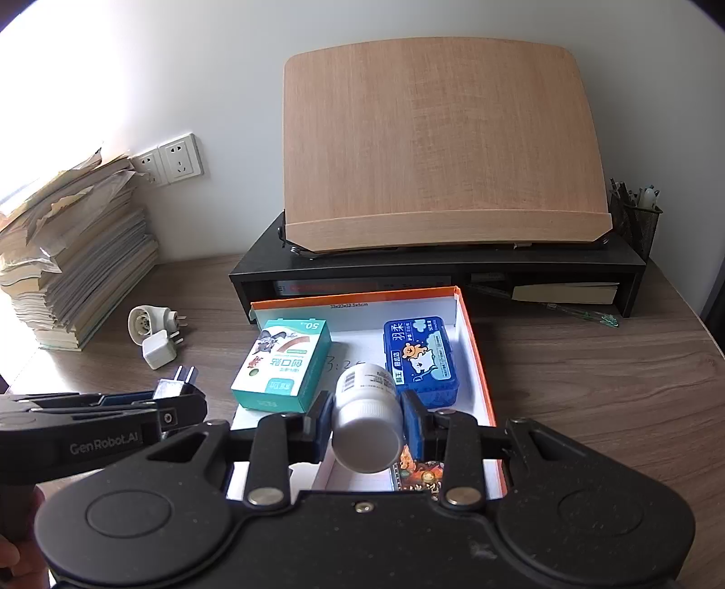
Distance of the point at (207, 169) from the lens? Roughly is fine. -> Approx. 52 centimetres
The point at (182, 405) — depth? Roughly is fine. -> Approx. 16 centimetres
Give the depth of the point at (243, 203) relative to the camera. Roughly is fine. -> Approx. 55 centimetres
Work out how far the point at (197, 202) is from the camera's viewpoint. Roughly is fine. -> Approx. 56 centimetres
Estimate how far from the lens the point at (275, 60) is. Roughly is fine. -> Approx. 39 centimetres
